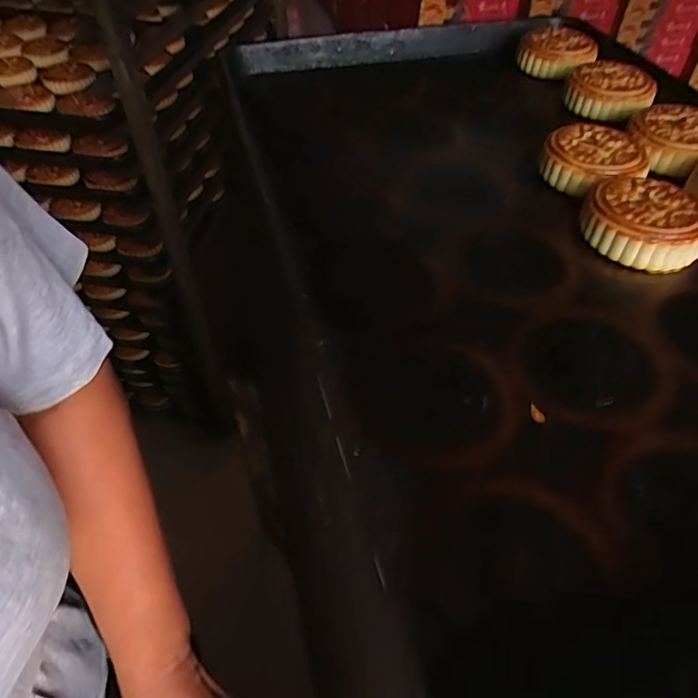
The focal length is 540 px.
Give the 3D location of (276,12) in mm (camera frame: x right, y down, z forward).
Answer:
(-198, -919, 1477)

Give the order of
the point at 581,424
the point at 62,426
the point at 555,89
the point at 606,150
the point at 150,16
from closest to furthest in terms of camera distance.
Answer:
the point at 581,424
the point at 62,426
the point at 606,150
the point at 555,89
the point at 150,16

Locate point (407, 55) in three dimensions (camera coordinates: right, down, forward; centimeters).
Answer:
(6.5, -32.8, 60.3)

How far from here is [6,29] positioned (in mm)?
1039

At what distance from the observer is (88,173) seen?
90.1 centimetres

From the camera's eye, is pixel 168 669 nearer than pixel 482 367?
No

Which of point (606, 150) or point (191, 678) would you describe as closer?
point (191, 678)

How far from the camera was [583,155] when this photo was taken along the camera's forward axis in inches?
15.96

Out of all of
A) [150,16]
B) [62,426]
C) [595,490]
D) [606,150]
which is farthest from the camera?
[150,16]

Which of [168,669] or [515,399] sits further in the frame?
[168,669]

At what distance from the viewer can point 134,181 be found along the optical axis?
34.44 inches

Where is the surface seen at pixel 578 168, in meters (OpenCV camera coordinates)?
(0.171, -0.134, 0.403)

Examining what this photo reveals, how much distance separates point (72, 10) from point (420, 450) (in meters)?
1.32

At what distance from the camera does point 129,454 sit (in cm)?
34.8

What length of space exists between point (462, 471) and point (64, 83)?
90.8 centimetres

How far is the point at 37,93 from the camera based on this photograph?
82.3cm

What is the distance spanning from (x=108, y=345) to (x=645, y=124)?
0.43 meters

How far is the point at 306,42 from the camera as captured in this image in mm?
551

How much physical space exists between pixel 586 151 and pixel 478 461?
27.7 centimetres

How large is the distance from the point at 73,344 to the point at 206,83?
981 millimetres

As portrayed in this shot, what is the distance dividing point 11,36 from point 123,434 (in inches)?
40.93

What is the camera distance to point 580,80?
0.49 metres

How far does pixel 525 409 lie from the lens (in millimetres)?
278
